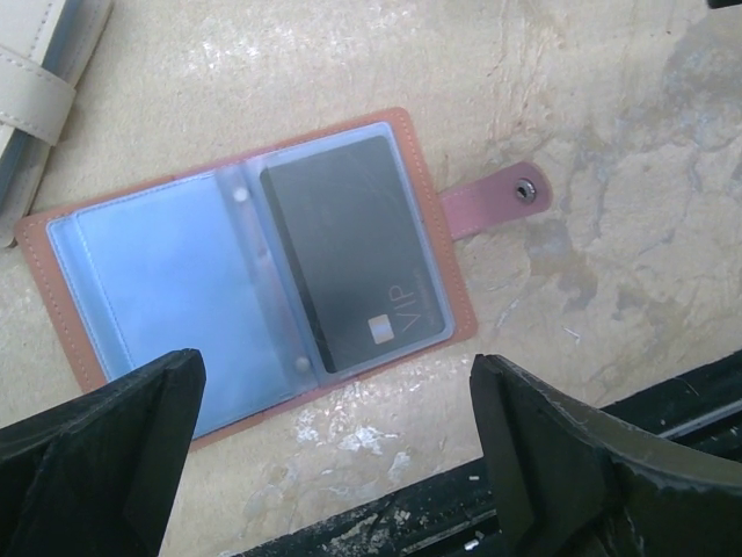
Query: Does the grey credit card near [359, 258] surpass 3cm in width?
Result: yes
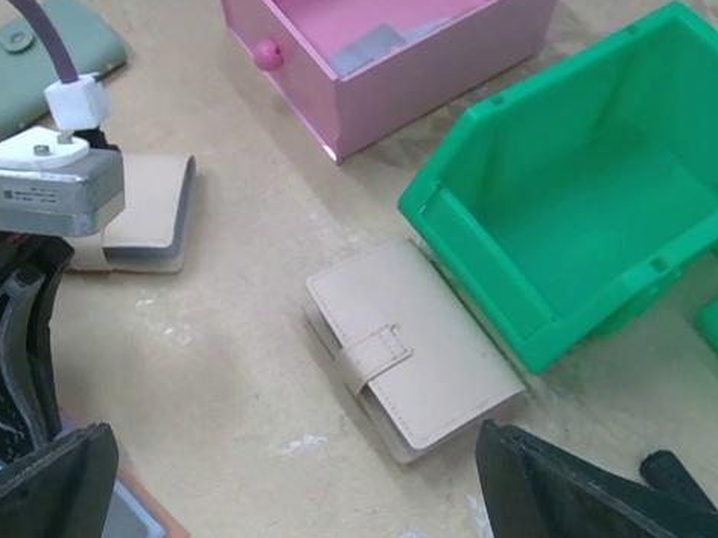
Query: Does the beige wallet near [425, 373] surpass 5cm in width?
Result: yes
